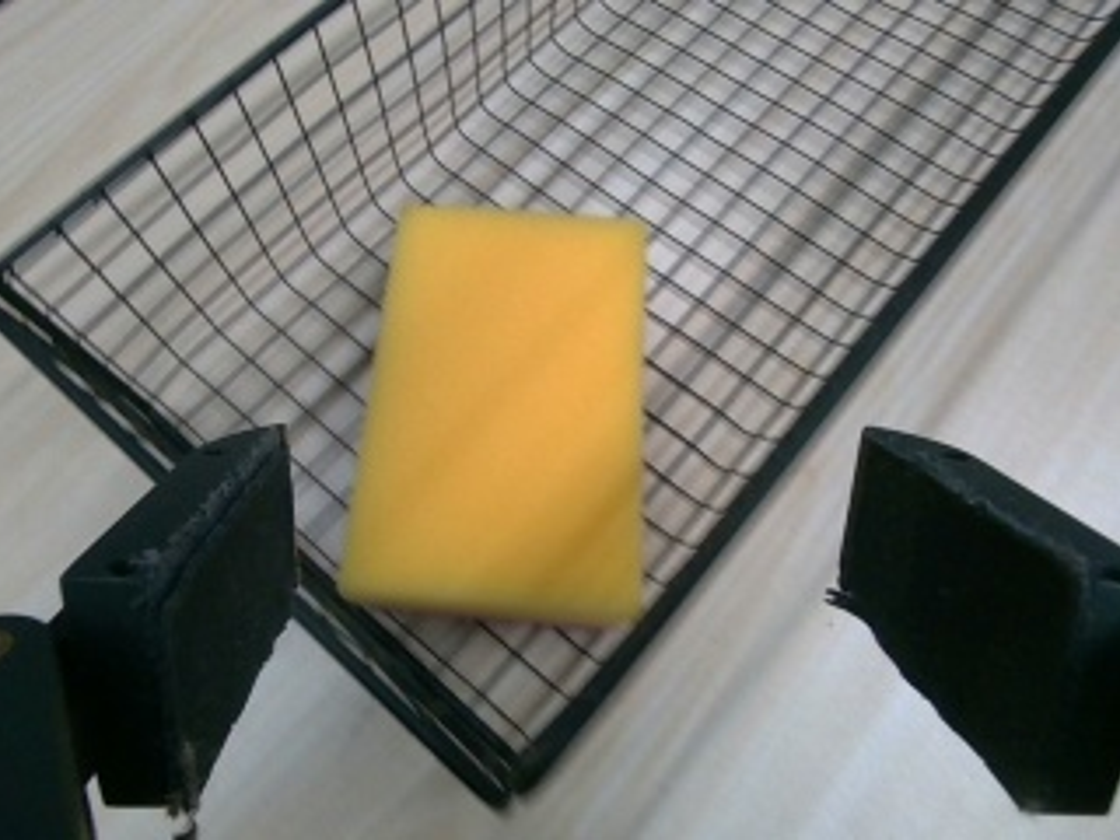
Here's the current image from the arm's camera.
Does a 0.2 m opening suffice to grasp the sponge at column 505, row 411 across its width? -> Yes.
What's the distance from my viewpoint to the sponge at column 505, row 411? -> 184 mm.
